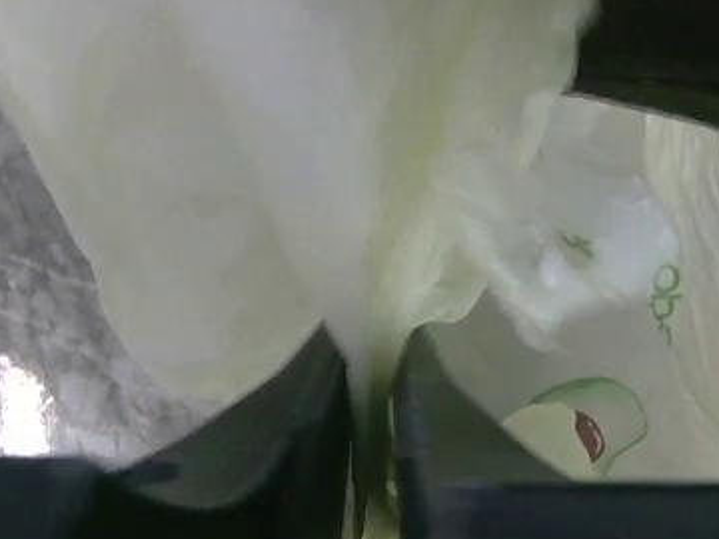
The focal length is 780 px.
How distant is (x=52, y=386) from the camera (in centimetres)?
29.7

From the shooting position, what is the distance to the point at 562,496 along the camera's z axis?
0.109 feet

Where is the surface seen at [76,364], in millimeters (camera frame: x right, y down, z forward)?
(-105, 35, 298)

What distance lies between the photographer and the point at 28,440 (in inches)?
11.64

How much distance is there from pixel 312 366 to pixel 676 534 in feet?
0.282

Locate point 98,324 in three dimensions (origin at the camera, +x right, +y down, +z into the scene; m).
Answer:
(-0.097, 0.020, 0.300)

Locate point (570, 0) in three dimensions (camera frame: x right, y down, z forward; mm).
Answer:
(38, -48, 135)

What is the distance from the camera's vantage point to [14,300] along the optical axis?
0.290 meters

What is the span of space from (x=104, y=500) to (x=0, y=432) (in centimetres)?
28.1

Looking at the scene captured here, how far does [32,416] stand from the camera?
29.5cm

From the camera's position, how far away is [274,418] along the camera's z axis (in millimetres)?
95

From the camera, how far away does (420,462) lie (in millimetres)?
81

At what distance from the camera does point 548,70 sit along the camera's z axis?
13.7 cm

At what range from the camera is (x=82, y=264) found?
296mm
